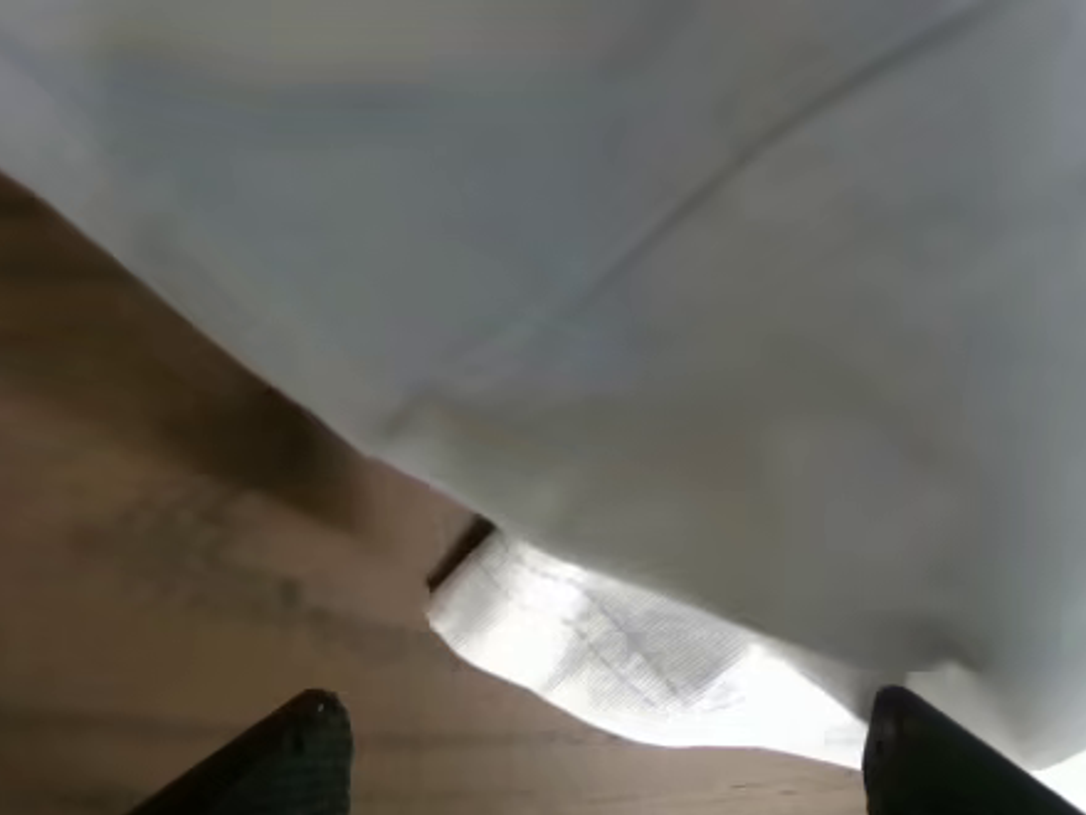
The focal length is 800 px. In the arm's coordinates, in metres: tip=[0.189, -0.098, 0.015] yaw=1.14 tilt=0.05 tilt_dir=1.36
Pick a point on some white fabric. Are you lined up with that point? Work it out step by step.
White fabric: at (842, 297)
Spot straight below the gripper: (578, 591)
Gap right in the picture ≈ 0.034 m
Gap up in the picture ≈ 0.044 m
Picture right, in the arm's axes = (cos(yaw), sin(yaw)) = (cos(1.14), sin(1.14)) = (0.418, 0.909)
Picture up, in the arm's axes = (-sin(yaw), cos(yaw)) = (-0.909, 0.418)
Move = gap right * picture right + gap up * picture up = 0.034 * (0.418, 0.909) + 0.044 * (-0.909, 0.418) = (-0.026, 0.049) m
New position = tip + move = (0.189, -0.098) + (-0.026, 0.049) = (0.163, -0.049) m
Distance to move = sqrt((-0.026)^2 + 0.049^2) = 0.055 m
Lined up (within 0.02 m)? 0.055 >= 0.02, so no
